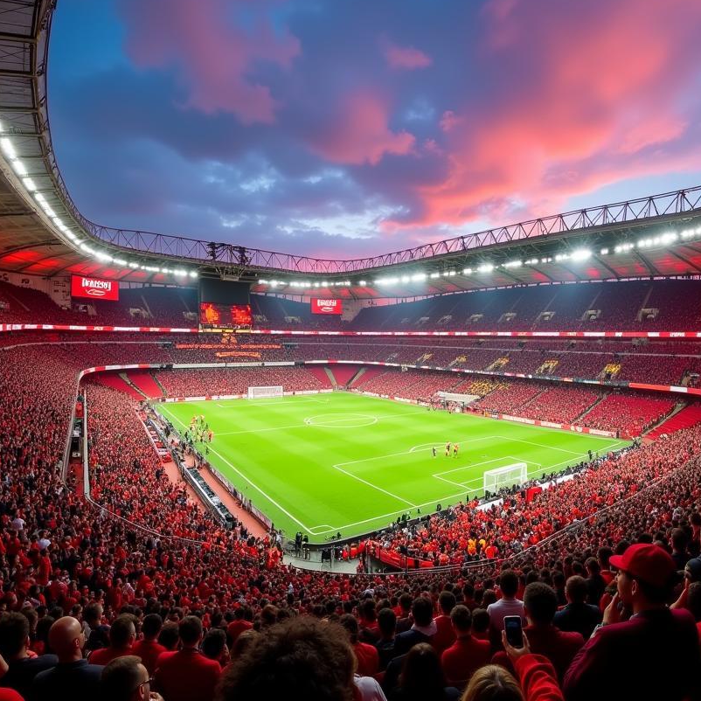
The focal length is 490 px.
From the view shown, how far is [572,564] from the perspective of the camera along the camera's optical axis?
8827 millimetres

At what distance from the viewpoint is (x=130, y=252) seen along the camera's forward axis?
55.5 m

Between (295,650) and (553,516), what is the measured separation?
68.9 feet

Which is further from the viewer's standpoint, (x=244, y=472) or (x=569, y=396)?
(x=569, y=396)

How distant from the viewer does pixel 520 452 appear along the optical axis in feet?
121

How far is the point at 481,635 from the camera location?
18.2 ft

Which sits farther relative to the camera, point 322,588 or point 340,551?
point 340,551

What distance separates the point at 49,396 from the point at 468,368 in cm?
4612

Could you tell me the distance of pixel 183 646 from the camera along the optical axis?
16.9 feet

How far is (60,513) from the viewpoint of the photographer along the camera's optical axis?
658 inches

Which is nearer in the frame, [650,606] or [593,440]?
[650,606]

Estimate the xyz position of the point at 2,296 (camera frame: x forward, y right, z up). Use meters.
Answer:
(47.84, -31.92, 4.89)

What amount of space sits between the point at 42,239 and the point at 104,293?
23370 mm

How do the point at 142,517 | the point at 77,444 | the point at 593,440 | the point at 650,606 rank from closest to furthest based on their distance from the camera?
the point at 650,606
the point at 142,517
the point at 77,444
the point at 593,440

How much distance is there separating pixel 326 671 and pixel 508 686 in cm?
81

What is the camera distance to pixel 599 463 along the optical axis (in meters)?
30.4

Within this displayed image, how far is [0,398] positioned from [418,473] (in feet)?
77.7

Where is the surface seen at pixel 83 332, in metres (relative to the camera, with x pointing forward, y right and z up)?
(64.59, -33.48, 2.18)

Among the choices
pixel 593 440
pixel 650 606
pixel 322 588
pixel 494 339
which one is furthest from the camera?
pixel 494 339

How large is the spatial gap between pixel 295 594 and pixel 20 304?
166 ft

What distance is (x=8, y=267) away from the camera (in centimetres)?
5071

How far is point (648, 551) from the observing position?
2.78 meters

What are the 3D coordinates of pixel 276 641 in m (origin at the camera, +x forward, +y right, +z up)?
(1.72, -0.26, -1.03)
